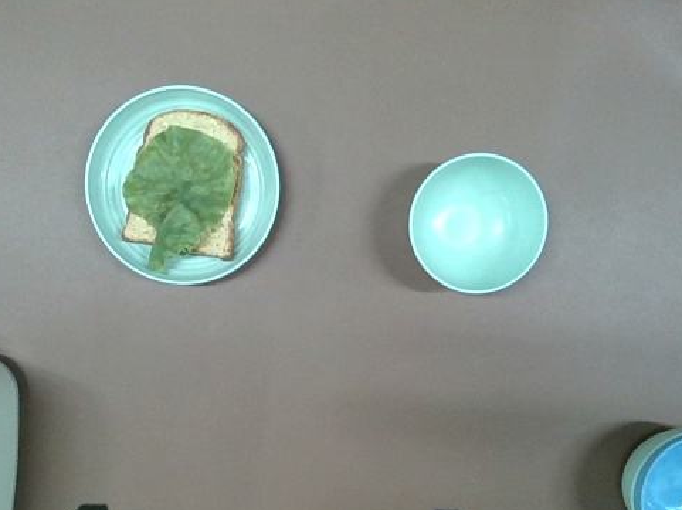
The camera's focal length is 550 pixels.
[request] what is distance of the green plate at (111, 159) to the camera
[reply] roughly 56.9 centimetres
[request] Looking at the picture, what's the actual width of the green bowl at (479, 208)?
[reply] roughly 13.2 centimetres
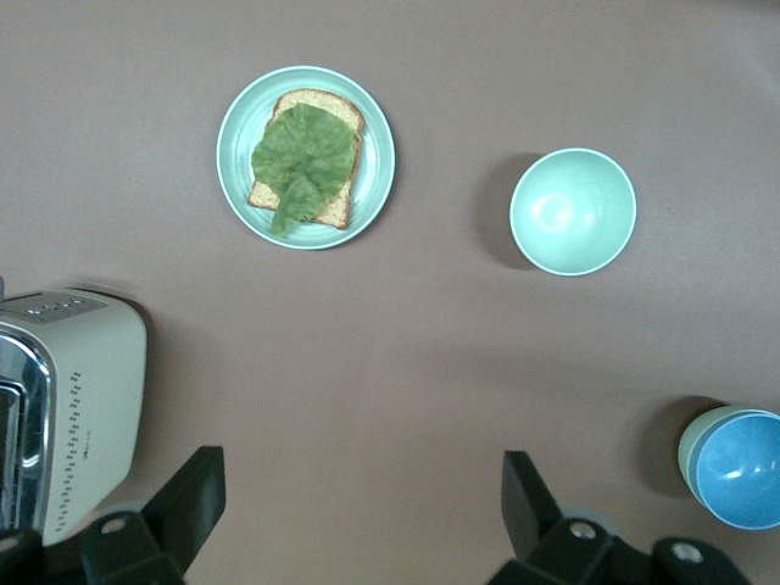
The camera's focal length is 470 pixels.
[request] what is distance of the paler mint-green bowl at (573, 210) to the camera
[reply] roughly 54.5 centimetres
[request] Looking at the picture, what's the actual width of the paler mint-green bowl at (573, 210)?
[reply] roughly 13.2 centimetres
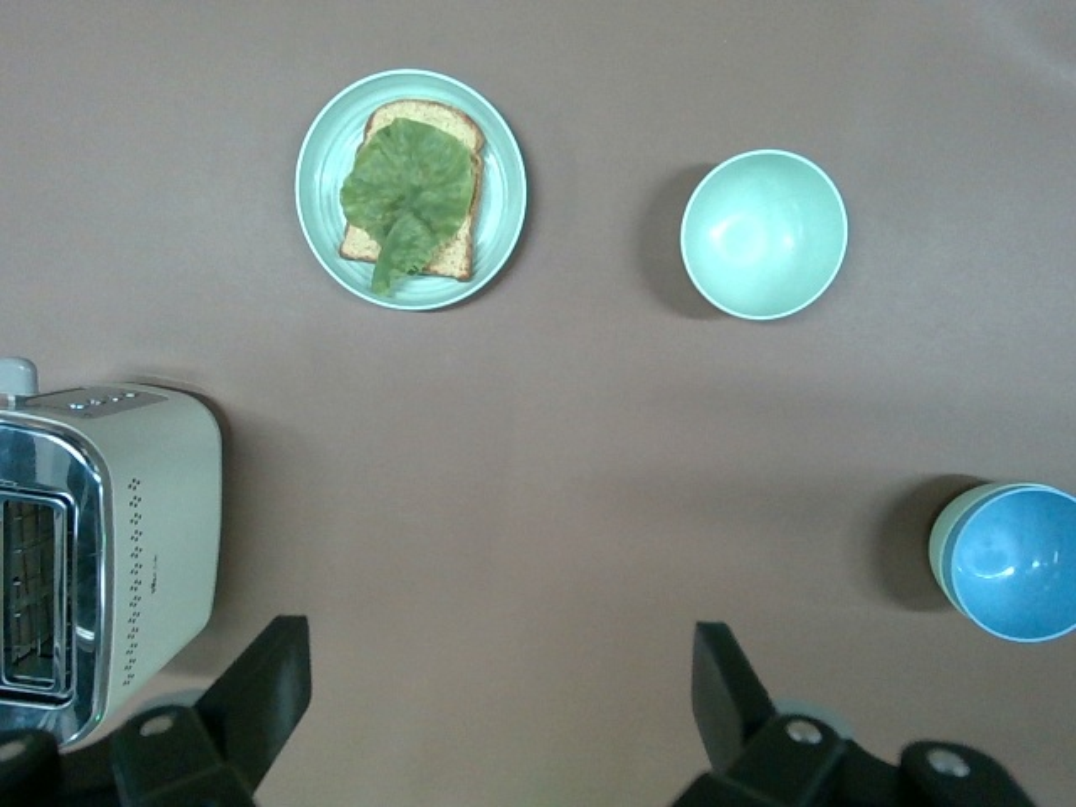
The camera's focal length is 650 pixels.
[request] what is distance of the green plate at (327, 155) to the camera
[reply] roughly 56.6 centimetres
